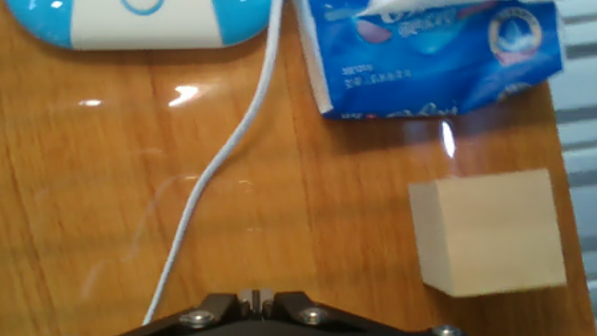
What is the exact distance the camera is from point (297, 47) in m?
0.370

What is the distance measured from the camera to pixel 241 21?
34.4 cm

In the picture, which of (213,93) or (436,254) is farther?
(213,93)

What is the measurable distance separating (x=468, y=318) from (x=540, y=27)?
0.564ft

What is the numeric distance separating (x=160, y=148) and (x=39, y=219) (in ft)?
0.273

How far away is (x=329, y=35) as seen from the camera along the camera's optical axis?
1.082 feet

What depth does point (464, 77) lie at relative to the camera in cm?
33.2

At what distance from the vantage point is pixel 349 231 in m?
0.367

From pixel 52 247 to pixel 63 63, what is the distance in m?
0.112

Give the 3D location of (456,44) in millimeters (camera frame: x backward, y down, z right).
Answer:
(-329, -67, 86)

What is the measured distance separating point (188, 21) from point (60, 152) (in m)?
0.111

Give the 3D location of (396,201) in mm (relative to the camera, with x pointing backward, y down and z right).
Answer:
(-370, 20, 60)

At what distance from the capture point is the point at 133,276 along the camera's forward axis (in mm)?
357

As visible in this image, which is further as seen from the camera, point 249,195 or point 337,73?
point 249,195

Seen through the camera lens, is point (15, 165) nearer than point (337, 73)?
No

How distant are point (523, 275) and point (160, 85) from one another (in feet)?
0.752

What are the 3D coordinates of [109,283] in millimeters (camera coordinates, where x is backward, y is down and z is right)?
(-356, 69, -112)

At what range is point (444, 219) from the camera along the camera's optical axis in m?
0.313

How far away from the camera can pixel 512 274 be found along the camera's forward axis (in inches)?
12.31

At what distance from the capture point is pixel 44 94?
359mm

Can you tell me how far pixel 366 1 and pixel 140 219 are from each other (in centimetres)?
18.4
